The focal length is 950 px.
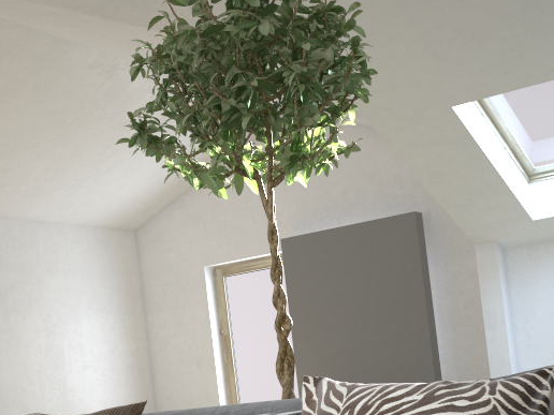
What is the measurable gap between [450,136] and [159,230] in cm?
546

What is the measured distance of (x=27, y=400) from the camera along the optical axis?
9938 mm

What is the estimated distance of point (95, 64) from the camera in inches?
338

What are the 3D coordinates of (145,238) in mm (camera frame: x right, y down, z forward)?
(-1657, 392, 12044)

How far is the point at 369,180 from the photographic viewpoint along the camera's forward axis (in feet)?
34.5

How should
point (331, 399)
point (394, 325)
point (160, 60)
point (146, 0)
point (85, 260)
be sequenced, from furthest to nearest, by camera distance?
point (85, 260)
point (394, 325)
point (146, 0)
point (160, 60)
point (331, 399)

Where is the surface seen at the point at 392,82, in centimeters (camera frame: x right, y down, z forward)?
(79, -84, 676)

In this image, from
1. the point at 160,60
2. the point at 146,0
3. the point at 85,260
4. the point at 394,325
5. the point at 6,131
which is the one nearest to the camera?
the point at 160,60

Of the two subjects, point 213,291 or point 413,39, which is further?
point 213,291

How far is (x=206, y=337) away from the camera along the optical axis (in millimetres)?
11440

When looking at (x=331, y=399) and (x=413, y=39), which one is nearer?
(x=331, y=399)

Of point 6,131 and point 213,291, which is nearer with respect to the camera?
point 6,131

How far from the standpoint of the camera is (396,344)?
983cm

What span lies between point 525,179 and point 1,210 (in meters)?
5.34

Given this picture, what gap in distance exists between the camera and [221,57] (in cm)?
276

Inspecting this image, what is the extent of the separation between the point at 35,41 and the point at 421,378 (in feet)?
16.1

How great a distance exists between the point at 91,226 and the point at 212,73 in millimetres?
8788

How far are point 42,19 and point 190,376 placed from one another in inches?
221

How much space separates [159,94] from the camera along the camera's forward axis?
2.92 metres

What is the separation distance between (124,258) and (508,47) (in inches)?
261

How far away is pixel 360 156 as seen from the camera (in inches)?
418

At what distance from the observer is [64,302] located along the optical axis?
10.8 meters

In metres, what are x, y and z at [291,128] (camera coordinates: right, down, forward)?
(0.04, -0.22, 2.77)
